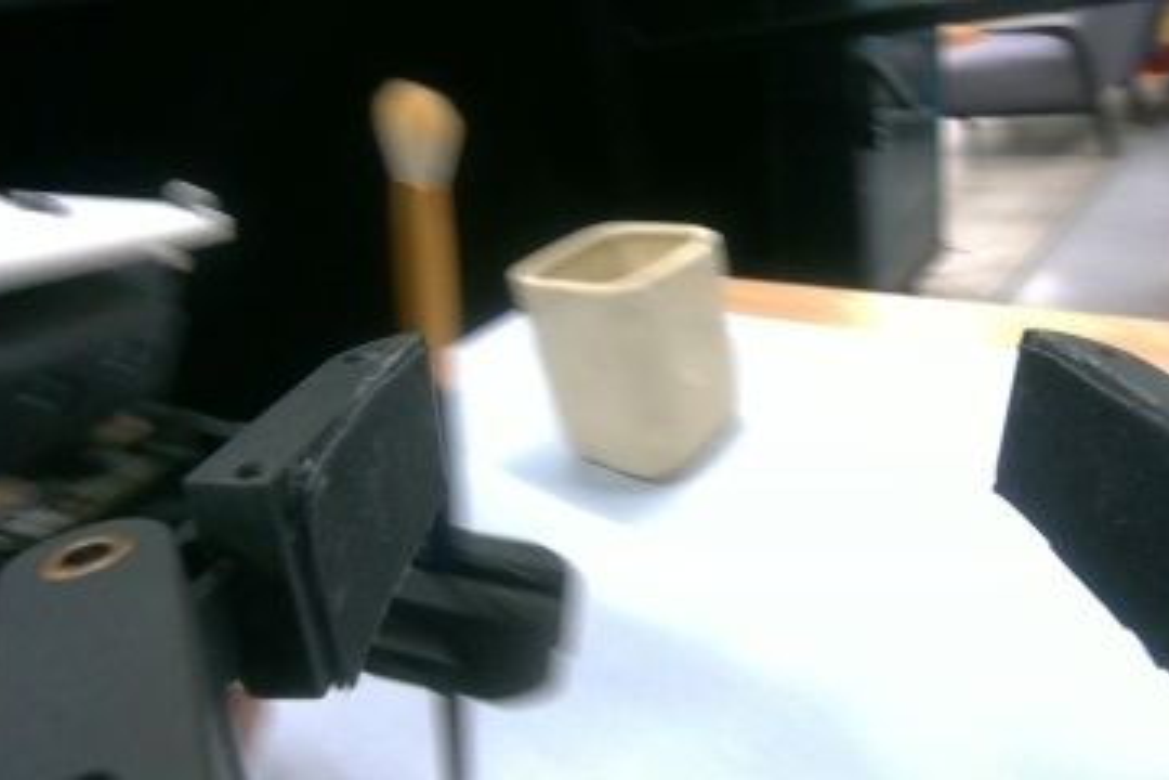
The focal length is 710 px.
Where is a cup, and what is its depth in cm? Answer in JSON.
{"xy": [618, 287], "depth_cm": 30.1}
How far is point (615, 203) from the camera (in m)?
1.314
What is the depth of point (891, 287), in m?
1.830
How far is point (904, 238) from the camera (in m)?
1.846
